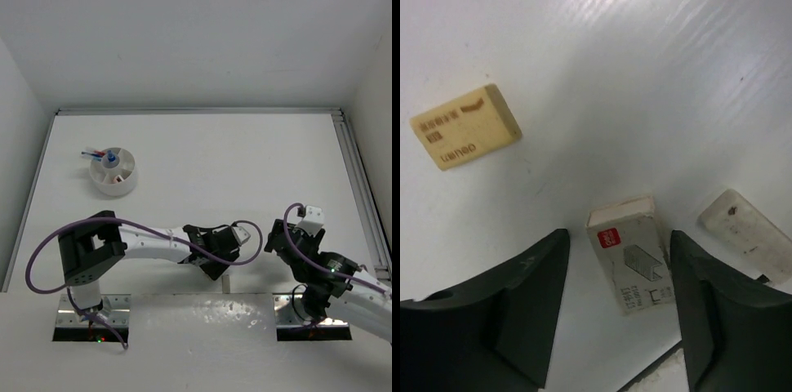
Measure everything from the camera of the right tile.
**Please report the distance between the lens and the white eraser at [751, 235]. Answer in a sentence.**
From the lens, the white eraser at [751, 235] is about 0.143 meters away.

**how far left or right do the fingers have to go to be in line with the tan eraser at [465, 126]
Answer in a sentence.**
Relative to the jaws, the side-to-side position of the tan eraser at [465, 126] is 0.054 meters to the left.

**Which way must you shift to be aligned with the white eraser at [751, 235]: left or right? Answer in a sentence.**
Relative to my fingers, the white eraser at [751, 235] is on my right.

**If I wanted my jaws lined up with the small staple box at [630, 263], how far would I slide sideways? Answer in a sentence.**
The horizontal offset in the image from the tool tip to the small staple box at [630, 263] is 0.006 meters to the right.

